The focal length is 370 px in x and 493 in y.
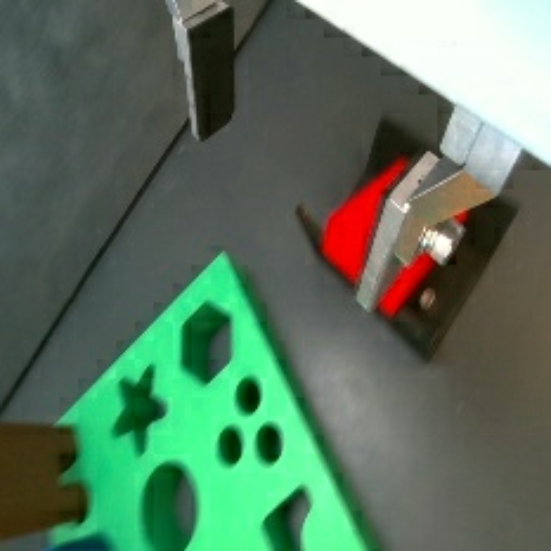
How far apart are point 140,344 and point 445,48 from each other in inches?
12.35

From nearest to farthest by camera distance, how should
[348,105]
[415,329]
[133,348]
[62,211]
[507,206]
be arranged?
[415,329]
[507,206]
[133,348]
[348,105]
[62,211]

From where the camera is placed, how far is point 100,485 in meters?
0.31

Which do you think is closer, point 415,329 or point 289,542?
point 415,329

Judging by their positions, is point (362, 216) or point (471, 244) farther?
point (471, 244)

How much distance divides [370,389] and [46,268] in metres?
0.37

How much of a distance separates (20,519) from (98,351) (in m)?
0.17

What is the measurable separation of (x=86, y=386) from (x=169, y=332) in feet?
0.49

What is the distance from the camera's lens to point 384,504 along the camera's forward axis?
0.943 feet

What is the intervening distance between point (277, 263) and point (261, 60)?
0.19 meters

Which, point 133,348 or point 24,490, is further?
point 133,348

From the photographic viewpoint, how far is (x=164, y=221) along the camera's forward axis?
1.373 ft

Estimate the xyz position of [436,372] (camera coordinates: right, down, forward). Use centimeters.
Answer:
(12.7, 5.7, 29.8)

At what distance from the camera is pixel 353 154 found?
364 millimetres

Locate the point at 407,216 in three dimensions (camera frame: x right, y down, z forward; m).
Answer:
(0.036, -0.012, 0.103)

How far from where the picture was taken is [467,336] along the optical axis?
296 mm

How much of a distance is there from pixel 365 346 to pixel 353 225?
0.10 m

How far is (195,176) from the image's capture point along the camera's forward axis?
420 mm

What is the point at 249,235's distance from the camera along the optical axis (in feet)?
1.25

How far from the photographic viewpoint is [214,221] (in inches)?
15.65

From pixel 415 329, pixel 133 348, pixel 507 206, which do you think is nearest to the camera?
pixel 415 329

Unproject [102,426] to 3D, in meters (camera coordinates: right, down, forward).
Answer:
(-0.154, 0.101, 0.323)

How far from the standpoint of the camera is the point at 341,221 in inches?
10.28
